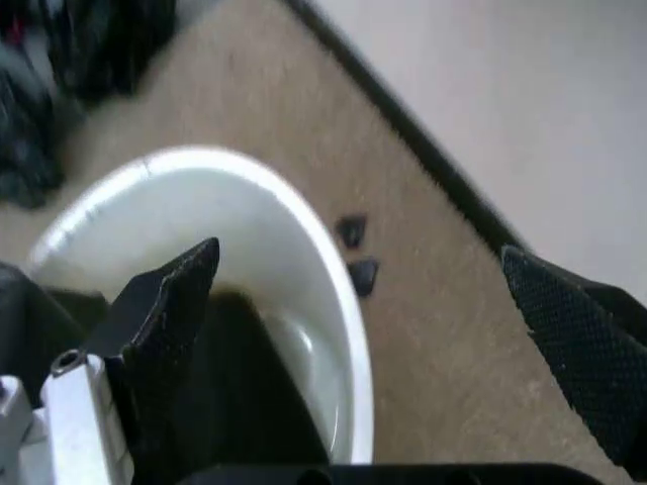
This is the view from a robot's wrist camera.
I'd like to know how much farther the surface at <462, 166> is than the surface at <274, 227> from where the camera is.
around 18.2 centimetres

